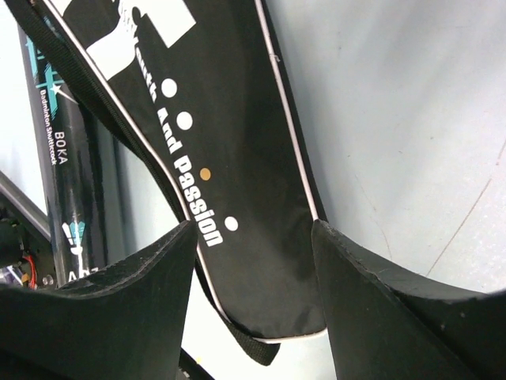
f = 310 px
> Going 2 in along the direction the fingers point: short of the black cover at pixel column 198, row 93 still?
Yes.
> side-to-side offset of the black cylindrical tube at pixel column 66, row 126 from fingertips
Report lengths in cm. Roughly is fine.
Looks like 16 cm to the left.
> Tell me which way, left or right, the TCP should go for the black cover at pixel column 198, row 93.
Should be left.
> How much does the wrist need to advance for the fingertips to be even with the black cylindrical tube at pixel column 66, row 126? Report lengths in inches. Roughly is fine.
The black cylindrical tube at pixel column 66, row 126 is 5 in ahead.
